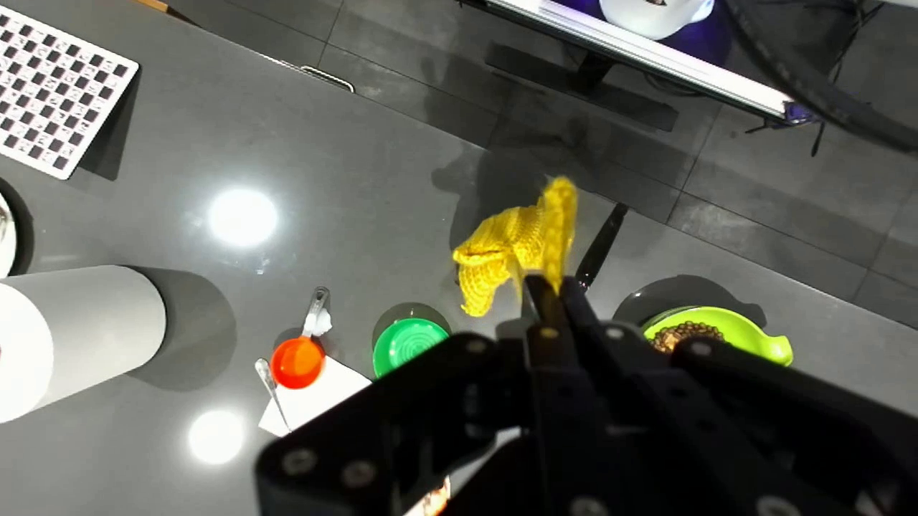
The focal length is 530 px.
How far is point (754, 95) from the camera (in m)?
0.773
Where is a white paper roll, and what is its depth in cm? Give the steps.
Location: (94, 337)
Edges: (71, 269), (85, 389)
Size in pixels = sqrt((85 - 71)**2 + (389 - 269)**2) = 121 px
True size ~ 15.9 cm
Depth = focal length * true size / size in pixels = 530 * 15.9 / 121 = 69.6 cm
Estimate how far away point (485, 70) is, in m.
1.680
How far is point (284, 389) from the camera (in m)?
0.800
